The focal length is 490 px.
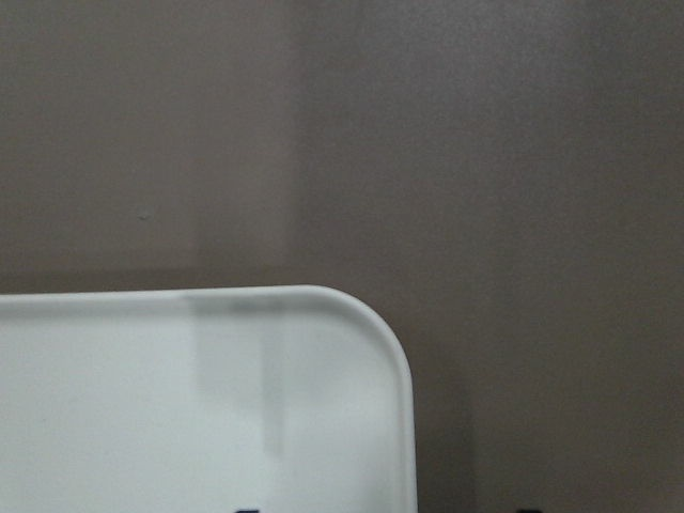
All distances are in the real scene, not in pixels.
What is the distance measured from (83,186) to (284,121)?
8.5 cm

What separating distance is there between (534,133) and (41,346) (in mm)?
200

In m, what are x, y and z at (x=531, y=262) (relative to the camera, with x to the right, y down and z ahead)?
(0.062, 0.002, 0.164)

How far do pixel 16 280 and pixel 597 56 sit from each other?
0.762 ft

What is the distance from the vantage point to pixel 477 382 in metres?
0.170

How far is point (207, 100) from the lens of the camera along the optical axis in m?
0.183

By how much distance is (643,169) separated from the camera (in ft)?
0.512

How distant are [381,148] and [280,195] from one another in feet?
0.131

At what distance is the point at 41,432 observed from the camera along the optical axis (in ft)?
0.645

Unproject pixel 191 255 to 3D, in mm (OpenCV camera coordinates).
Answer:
(-57, 0, 187)

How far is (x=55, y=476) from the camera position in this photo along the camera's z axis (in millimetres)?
196

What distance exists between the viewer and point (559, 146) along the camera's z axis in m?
0.161

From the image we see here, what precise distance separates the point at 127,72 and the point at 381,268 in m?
0.122

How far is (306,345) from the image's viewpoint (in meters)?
0.177

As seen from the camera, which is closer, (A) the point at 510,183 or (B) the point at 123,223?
(A) the point at 510,183

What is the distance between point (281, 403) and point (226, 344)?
0.097 ft

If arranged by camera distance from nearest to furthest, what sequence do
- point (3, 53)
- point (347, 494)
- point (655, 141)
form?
point (655, 141)
point (347, 494)
point (3, 53)

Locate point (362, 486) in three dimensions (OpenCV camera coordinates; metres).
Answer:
(0.007, 0.083, 0.176)

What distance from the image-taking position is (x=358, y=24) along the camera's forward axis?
17.1cm

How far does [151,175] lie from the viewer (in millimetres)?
189

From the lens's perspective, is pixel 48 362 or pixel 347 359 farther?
pixel 48 362

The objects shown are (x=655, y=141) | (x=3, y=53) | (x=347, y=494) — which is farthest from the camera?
(x=3, y=53)
